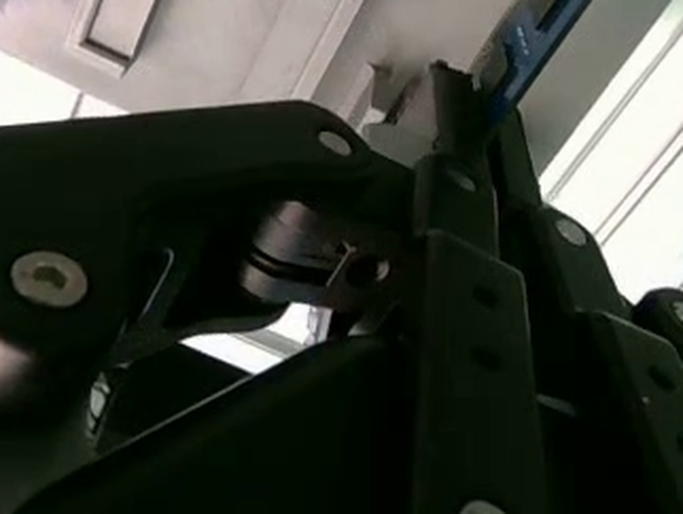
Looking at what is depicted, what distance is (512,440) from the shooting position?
78 millimetres

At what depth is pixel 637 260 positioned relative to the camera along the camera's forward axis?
0.269 meters

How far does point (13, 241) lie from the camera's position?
0.079m

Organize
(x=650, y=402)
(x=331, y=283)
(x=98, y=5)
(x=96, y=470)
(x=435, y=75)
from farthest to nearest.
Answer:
(x=98, y=5) > (x=435, y=75) > (x=331, y=283) > (x=650, y=402) > (x=96, y=470)

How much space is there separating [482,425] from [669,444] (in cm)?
2.2

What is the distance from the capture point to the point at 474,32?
0.730 feet

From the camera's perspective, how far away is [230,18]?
227 mm

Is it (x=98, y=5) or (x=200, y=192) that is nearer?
(x=200, y=192)

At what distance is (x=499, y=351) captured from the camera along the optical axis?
0.089 metres

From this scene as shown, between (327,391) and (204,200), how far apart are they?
0.029 m

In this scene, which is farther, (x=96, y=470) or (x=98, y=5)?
(x=98, y=5)

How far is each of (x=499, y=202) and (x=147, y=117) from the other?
60mm

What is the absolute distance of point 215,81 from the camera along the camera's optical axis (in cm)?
23.9

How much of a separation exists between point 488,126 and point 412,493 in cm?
9.3

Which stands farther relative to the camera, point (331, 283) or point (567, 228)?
point (567, 228)

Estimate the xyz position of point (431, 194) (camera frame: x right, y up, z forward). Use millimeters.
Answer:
(13, 9, 116)

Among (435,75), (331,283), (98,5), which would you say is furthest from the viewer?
(98,5)

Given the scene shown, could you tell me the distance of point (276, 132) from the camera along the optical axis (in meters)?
0.112

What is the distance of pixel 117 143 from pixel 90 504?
4.5 centimetres

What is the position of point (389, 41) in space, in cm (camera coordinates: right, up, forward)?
(1.3, 5.9, 22.6)

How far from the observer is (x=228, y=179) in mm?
101

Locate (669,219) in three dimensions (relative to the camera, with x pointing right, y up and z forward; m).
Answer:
(0.104, 0.012, 0.259)
